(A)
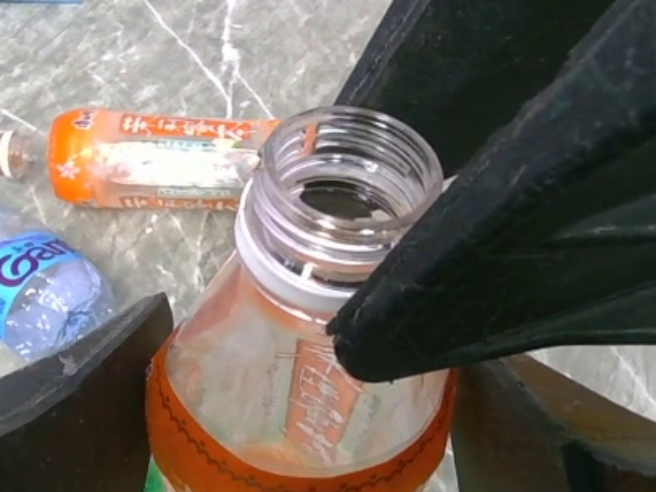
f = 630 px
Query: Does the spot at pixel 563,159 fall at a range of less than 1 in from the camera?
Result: no
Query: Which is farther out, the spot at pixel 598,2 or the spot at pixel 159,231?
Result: spot at pixel 159,231
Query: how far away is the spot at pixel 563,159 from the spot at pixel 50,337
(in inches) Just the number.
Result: 13.3
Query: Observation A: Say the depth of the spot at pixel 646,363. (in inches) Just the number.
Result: 17.5
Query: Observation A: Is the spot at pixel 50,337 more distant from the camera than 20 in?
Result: no
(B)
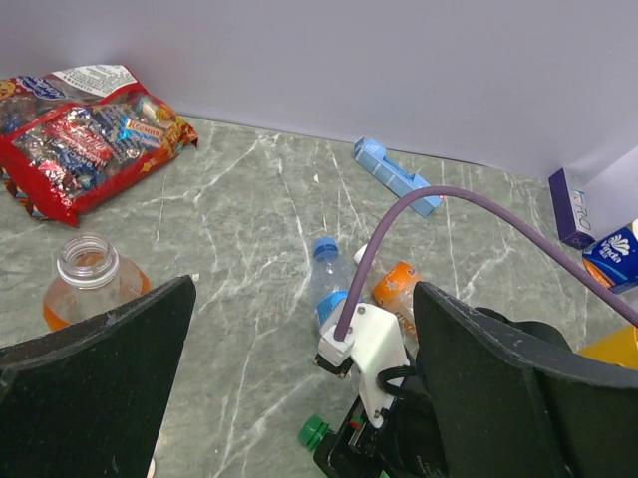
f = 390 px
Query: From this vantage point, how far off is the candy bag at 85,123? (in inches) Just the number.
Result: 17.8
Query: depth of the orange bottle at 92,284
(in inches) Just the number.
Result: 8.5
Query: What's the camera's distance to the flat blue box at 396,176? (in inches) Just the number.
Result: 25.2
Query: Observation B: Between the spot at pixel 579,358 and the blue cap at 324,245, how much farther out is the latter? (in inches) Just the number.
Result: 17.1
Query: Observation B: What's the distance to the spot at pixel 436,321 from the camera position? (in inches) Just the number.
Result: 4.7
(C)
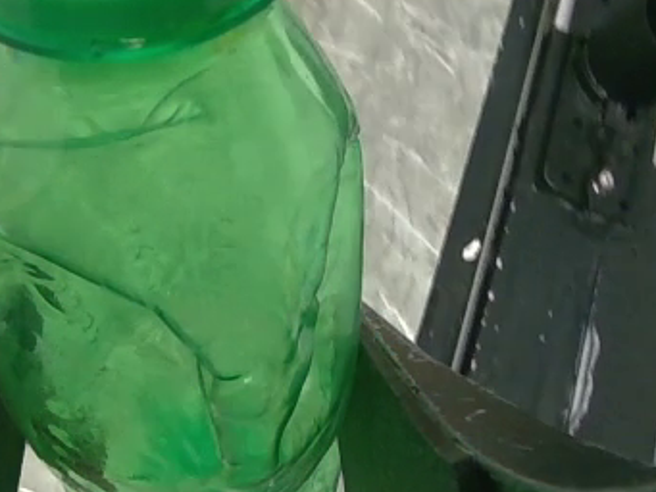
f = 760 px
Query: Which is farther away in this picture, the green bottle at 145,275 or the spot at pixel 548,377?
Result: spot at pixel 548,377
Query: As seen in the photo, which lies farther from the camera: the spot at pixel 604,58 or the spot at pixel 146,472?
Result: spot at pixel 604,58
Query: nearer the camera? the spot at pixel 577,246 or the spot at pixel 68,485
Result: spot at pixel 68,485
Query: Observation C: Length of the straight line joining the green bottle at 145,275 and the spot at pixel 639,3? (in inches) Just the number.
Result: 17.3
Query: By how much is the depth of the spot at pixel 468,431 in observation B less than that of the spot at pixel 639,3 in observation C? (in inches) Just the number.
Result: 14.0
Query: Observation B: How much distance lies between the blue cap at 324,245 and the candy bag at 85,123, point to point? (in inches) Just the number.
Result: 12.6
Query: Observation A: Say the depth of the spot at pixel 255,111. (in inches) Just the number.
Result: 19.6
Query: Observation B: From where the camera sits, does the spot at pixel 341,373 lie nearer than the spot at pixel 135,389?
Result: no
